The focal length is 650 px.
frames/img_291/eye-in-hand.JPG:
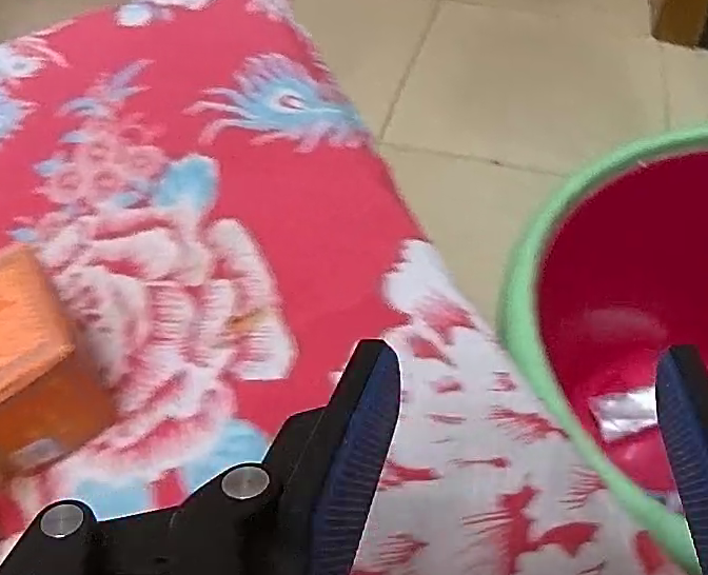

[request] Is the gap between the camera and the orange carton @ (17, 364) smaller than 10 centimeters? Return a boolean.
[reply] false
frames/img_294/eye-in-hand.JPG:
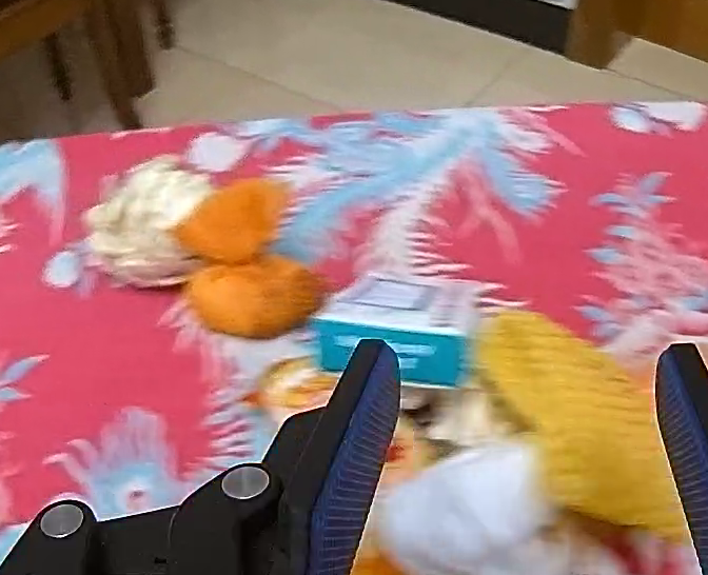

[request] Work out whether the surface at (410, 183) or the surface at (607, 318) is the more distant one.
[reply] The surface at (410, 183) is farther.
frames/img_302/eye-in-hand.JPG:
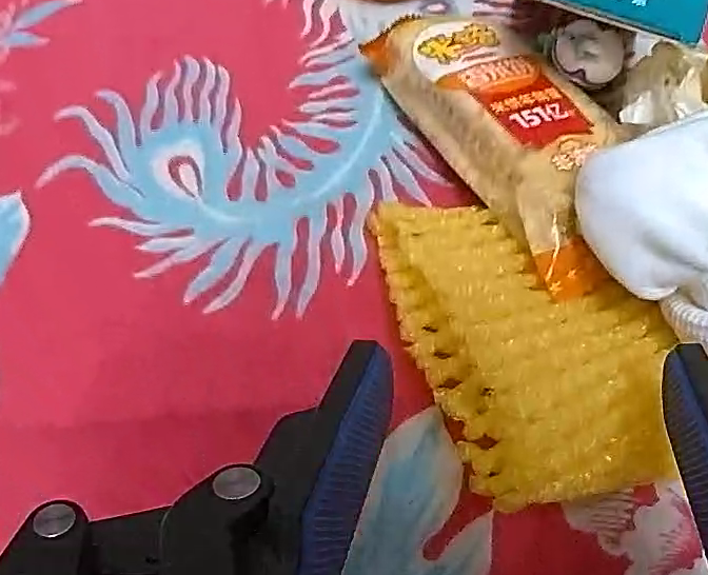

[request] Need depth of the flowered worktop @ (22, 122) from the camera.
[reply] The camera is 18.5 centimeters from the flowered worktop @ (22, 122).
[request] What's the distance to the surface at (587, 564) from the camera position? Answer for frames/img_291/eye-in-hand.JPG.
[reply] Maybe 17.0 centimeters.
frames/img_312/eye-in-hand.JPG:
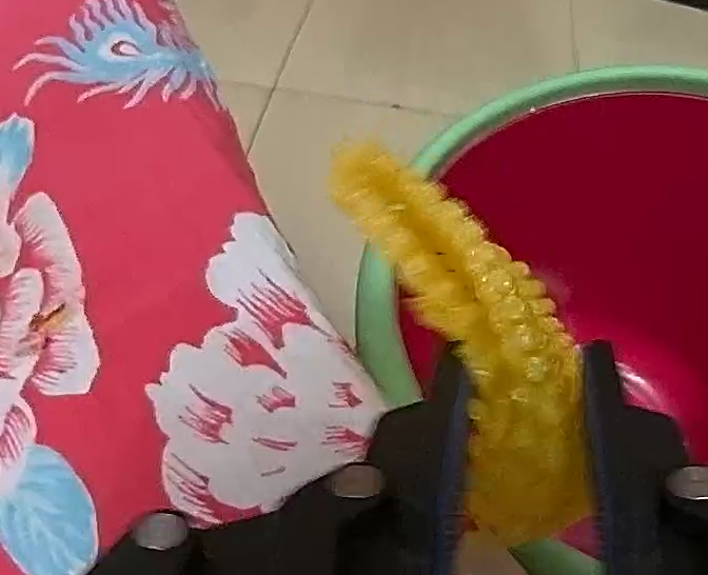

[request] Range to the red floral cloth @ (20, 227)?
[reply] 19.6 centimeters from the camera.
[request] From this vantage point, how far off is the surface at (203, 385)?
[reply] I'd estimate 17.3 centimeters.
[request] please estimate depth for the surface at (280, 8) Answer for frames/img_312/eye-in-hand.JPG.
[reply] Roughly 111.1 centimeters.
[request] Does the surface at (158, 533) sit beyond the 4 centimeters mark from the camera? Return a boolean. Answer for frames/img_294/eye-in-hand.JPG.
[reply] true
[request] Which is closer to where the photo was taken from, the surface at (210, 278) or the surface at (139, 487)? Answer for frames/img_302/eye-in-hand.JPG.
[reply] The surface at (139, 487) is nearer.
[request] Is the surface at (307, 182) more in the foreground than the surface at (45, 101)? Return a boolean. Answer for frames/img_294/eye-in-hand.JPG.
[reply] true
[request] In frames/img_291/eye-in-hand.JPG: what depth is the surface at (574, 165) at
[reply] That's 102.0 centimeters.
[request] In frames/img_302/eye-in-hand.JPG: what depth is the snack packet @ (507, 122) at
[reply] 15.7 centimeters, roughly.
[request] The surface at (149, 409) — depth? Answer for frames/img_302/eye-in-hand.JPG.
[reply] Estimated at 15.0 centimeters.
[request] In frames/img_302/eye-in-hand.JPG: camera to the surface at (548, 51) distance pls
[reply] That's 17.5 centimeters.
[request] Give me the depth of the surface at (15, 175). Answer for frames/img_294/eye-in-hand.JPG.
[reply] 38.8 centimeters.
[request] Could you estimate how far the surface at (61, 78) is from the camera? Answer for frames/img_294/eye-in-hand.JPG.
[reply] About 145.2 centimeters.
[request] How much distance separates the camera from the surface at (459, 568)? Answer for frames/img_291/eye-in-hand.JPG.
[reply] Close to 17.4 centimeters.
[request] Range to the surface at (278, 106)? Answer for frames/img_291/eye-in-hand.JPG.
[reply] That's 29.6 centimeters.
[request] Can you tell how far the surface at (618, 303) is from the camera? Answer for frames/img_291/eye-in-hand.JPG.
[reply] 39.6 centimeters, roughly.
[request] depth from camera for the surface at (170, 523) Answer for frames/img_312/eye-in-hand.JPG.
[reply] The depth is 8.1 centimeters.
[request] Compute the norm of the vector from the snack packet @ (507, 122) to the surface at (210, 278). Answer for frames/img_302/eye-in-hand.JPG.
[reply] roughly 8.6 centimeters
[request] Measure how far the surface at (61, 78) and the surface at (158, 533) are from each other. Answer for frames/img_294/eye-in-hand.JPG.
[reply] Around 162.9 centimeters.
